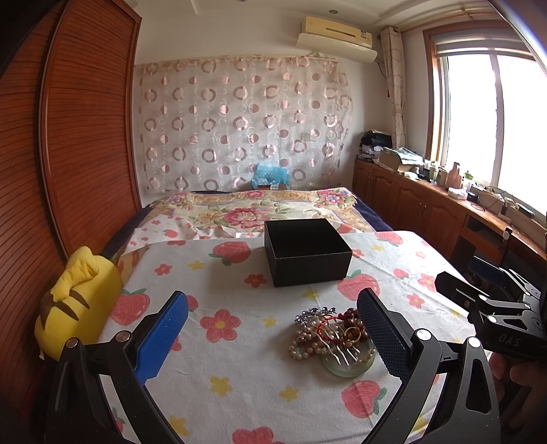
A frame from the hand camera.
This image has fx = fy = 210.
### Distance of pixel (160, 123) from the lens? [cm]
That's 170.8cm.

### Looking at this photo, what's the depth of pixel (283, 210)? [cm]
Pixel (283, 210) sits about 130.4cm away.

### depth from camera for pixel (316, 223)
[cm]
It's 41.9cm away.

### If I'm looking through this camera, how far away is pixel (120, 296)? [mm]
Somewhere near 276mm.

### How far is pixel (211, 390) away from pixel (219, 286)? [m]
Around 0.176m.

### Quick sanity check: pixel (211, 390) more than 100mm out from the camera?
yes

